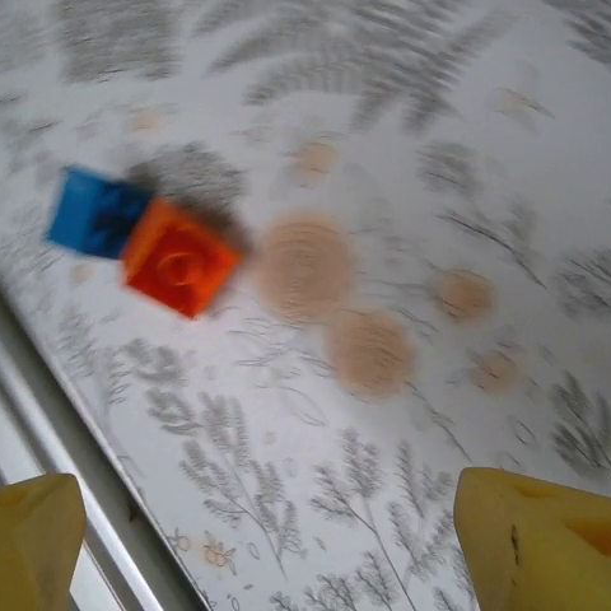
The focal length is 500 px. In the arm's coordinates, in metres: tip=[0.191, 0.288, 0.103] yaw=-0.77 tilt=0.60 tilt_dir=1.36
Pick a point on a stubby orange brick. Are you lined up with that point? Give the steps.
Stubby orange brick: at (176, 260)
Spot straight below the gripper: (353, 416)
Offset right in the image ≈ -0.060 m
Offset up in the image ≈ 0.057 m
Image right, in the arm's axes = (cos(yaw), sin(yaw)) = (cos(-0.77), sin(-0.77)) = (0.718, -0.696)
Image up, in the arm's axes = (-sin(yaw), cos(yaw)) = (0.696, 0.718)
Move = offset right × image right + offset up × image up = -0.060 × (0.718, -0.696) + 0.057 × (0.696, 0.718) = (-0.003, 0.083) m
New position = tip + move = (0.191, 0.288) + (-0.003, 0.083) = (0.188, 0.371) m
Length of the move = √((-0.003)² + 0.083²) = 0.083 m
Lined up (within 0.02 m)? 0.083 ≥ 0.02, so no
